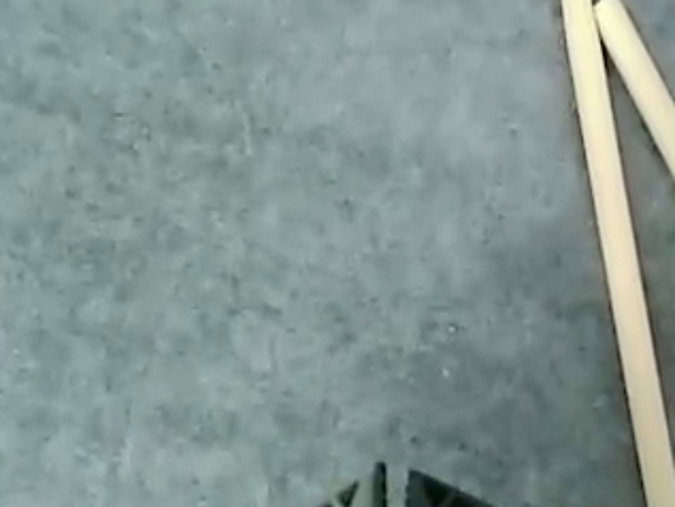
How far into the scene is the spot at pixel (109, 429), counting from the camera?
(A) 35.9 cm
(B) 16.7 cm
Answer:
(B) 16.7 cm
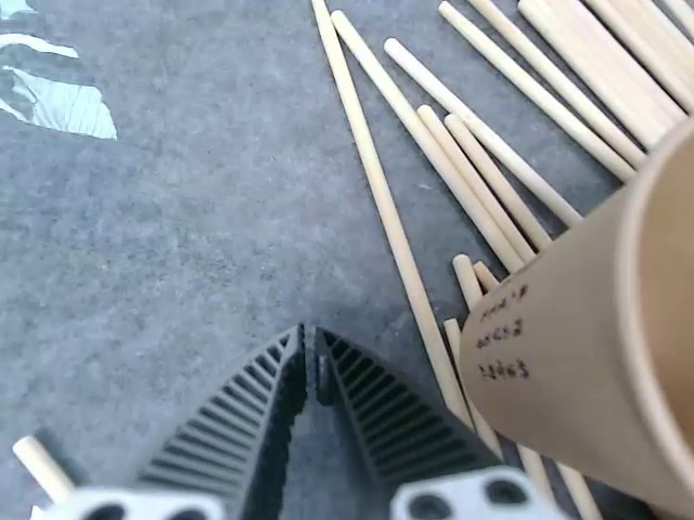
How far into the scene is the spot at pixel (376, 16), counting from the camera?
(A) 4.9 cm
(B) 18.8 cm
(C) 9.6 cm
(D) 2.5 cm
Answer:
(B) 18.8 cm
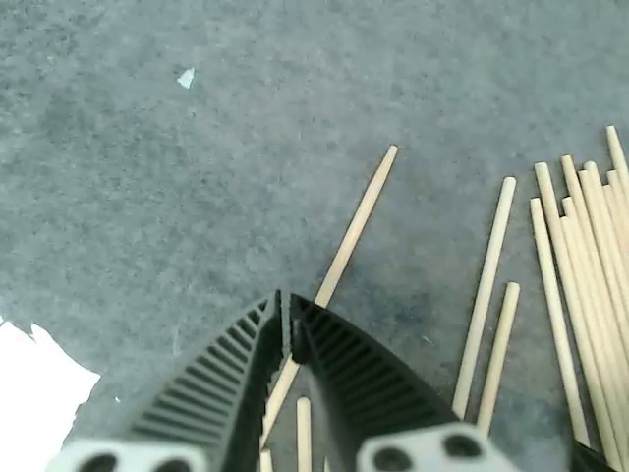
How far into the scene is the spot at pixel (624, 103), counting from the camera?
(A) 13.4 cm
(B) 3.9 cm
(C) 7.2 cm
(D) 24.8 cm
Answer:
(D) 24.8 cm
